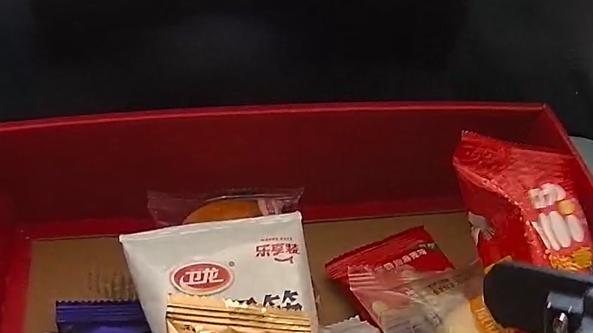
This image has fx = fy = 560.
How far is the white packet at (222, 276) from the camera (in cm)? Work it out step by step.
Physical span ≈ 6.4 cm
Opposite edges: (137, 291), (307, 262)
Span in the image = √((307 − 137)² + (291 − 262)²) = 172 px
Distance from the camera = focal length × physical span / span in the image = 560 × 6.4 / 172 = 20.8 cm
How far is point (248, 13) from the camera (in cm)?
24.8
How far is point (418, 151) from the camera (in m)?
0.252
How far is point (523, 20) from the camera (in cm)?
24.9
